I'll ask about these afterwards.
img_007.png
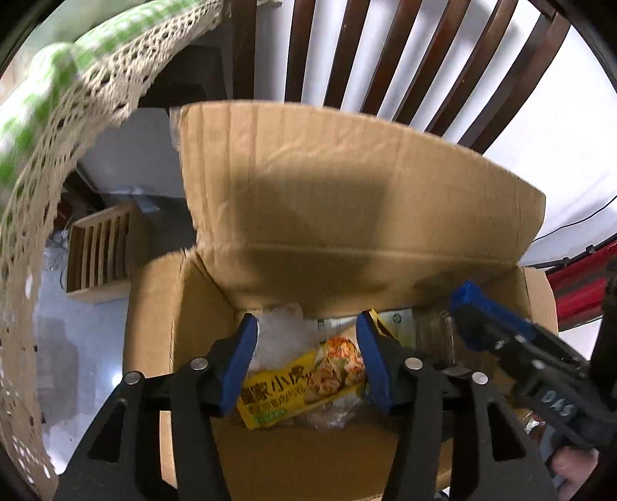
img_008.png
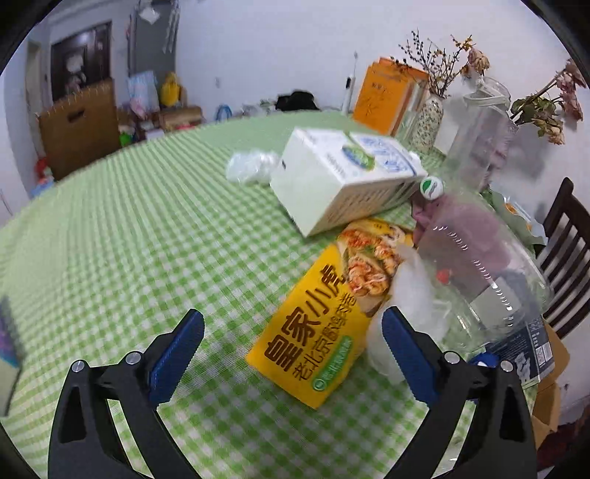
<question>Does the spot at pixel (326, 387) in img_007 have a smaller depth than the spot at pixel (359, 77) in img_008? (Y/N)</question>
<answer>Y</answer>
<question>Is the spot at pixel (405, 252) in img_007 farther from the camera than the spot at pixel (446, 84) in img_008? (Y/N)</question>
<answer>N</answer>
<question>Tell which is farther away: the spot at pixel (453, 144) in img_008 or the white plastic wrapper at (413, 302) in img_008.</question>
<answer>the spot at pixel (453, 144) in img_008</answer>
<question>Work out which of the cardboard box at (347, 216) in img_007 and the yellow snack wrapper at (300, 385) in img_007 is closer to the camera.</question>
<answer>the cardboard box</answer>
